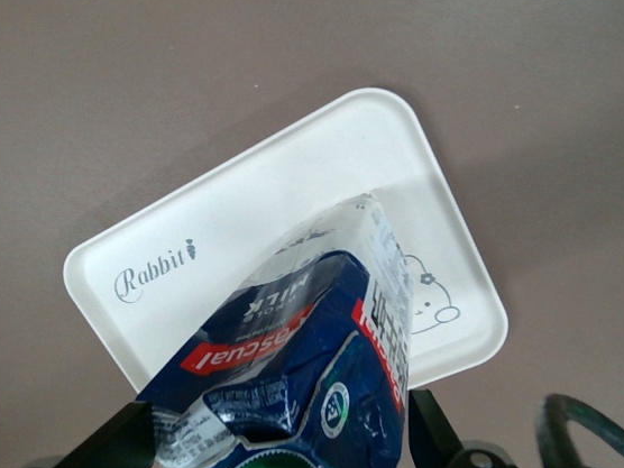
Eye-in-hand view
<question>distance camera the tray at (285, 193)</question>
<answer>0.316 m.</answer>
<question>Estimate the camera's range to the carton at (306, 385).</question>
<answer>0.129 m.</answer>
<question>Pixel (281, 348) — depth?</question>
<answer>0.139 m.</answer>
<question>Camera distance of pixel (296, 190)?</question>
<answer>0.314 m.</answer>
<question>How far is pixel (547, 201) from where the picture was taken?</question>
<answer>0.295 m.</answer>
<question>Please tell me whether pixel (20, 293) or pixel (538, 204) is farther from the camera.</question>
<answer>Pixel (20, 293).</answer>
